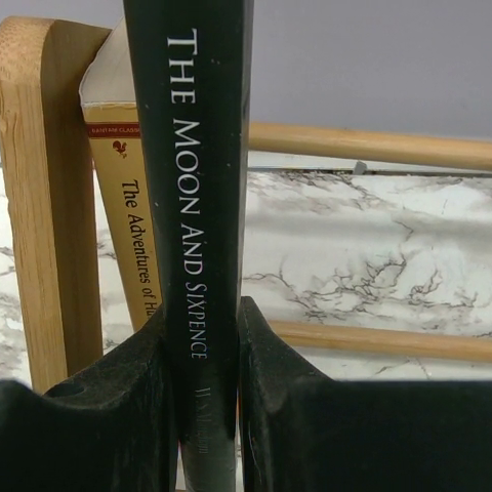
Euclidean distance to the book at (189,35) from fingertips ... 10 centimeters.
